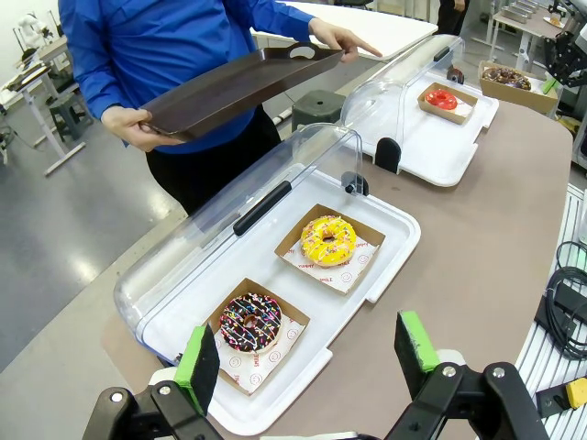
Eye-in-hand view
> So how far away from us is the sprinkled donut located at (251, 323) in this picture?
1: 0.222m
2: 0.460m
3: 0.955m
2
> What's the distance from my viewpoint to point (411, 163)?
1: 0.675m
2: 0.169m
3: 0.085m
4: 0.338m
1
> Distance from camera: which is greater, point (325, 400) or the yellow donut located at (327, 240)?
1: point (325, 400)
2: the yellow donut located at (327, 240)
2
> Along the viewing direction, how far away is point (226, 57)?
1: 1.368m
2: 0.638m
2
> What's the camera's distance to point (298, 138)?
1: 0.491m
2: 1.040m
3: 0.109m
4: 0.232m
1
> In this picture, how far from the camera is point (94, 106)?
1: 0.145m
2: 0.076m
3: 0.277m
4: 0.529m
4
